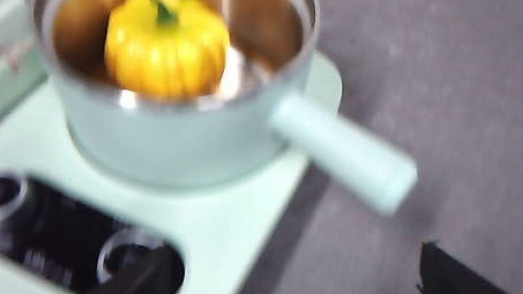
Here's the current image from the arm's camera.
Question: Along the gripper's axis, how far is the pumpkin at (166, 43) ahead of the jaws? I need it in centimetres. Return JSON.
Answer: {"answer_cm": 21.9}

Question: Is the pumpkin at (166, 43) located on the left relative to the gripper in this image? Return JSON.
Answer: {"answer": true}

